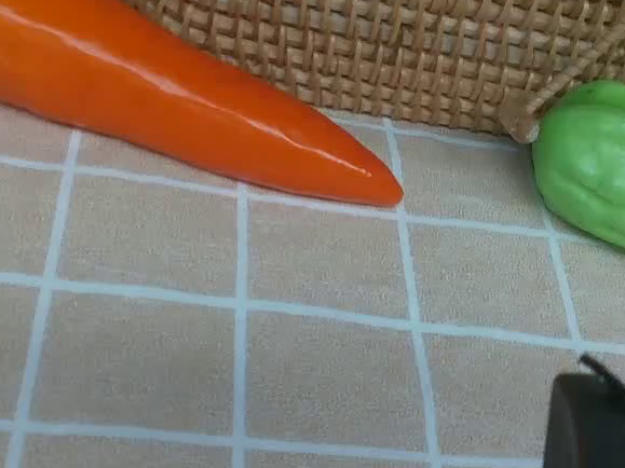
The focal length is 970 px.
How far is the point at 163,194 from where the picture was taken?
~28.2 centimeters
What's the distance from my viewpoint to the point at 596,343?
~28.9 centimeters
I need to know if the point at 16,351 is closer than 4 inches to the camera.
no
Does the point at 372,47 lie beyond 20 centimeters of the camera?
yes
